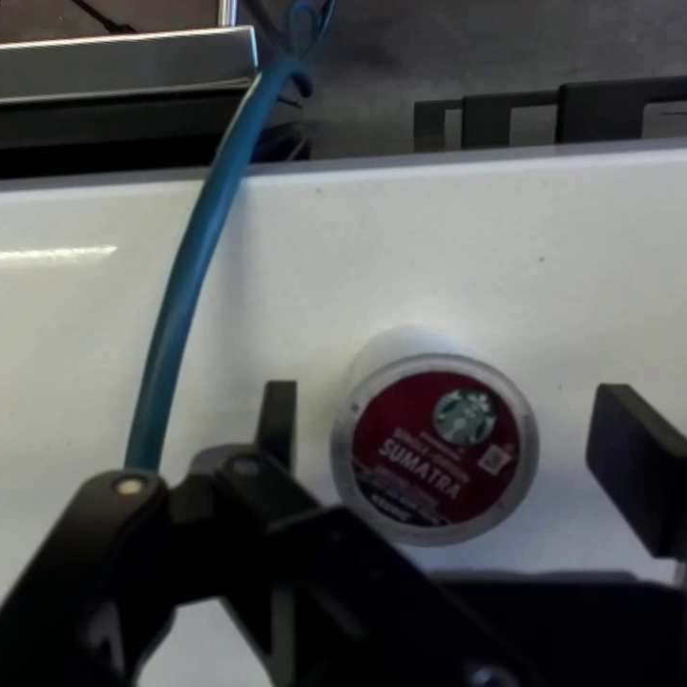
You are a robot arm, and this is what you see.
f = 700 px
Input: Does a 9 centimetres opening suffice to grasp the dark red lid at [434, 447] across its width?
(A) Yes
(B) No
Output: A
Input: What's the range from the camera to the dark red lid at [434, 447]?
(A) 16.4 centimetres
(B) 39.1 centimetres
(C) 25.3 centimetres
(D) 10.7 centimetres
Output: A
